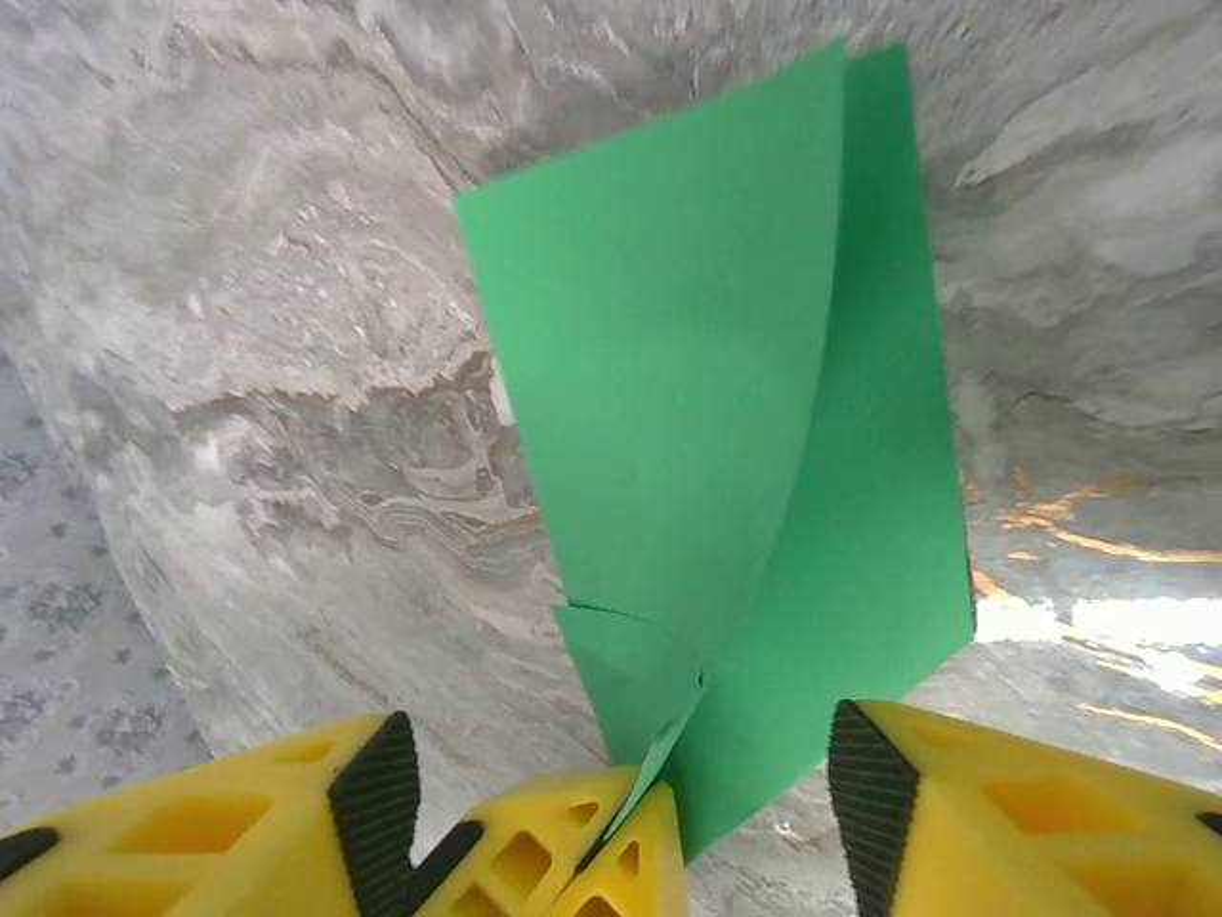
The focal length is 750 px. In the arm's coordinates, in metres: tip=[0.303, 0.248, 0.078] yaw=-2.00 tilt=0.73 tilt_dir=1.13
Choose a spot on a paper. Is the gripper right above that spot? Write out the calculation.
Paper: pixel (707, 281)
Where the gripper would land: (841, 548)
Error right in the image ≈ -0.029 m
Error up in the image ≈ 0.044 m
Image right, in the arm's axes = (cos(yaw), sin(yaw)) = (cos(-2.00), sin(-2.00)) = (-0.416, -0.909)
Image up, in the arm's axes = (-sin(yaw), cos(yaw)) = (0.909, -0.416)
Move = error right · image right + error up · image up = -0.029 · (-0.416, -0.909) + 0.044 · (0.909, -0.416) = (0.052, 0.008) m
New position = tip + move = (0.303, 0.248) + (0.052, 0.008) = (0.355, 0.256) m
Length of the move = √(0.052² + 0.008²) = 0.053 m
Lined up (within 0.02 m)? 0.053 ≥ 0.02, so no
